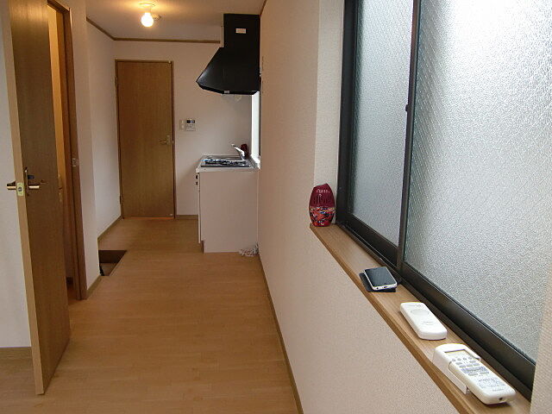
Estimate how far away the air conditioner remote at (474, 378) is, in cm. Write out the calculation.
Endpoints: (439, 345), (501, 404)
Real span ≈ 14.2 cm
Span in pixels = √((501 − 439)² + (404 − 345)²) = 86 px
Focal length ≈ 450 px
Distance from the camera = focal length × real span / span in pixels = 450 × 14.2 / 86 = 74.3 cm
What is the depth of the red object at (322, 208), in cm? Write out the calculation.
Endpoints: (322, 184), (322, 227)
Real span ≈ 16.9 cm
Span in pixels = 227 − 184 = 43 px
Distance from the camera = focal length × real span / span in pixels = 450 × 16.9 / 43 = 176.9 cm
